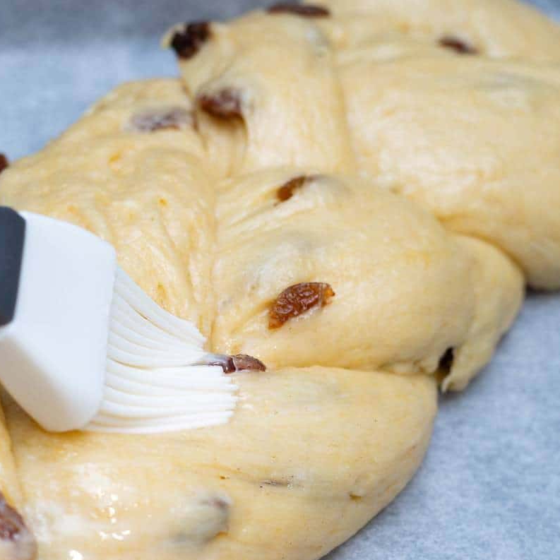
Confirm or deny: the white silicone brush head at pixel [99, 344] is wider than 5.6 centimeters. Reply YES or NO. Answer: NO
How much distance lies between the raisin at pixel [3, 520] and the white silicone brush head at pixel [99, 344], point to point? Reply in plain English. Answer: The raisin at pixel [3, 520] and the white silicone brush head at pixel [99, 344] sit about 3.3 centimeters from each other.
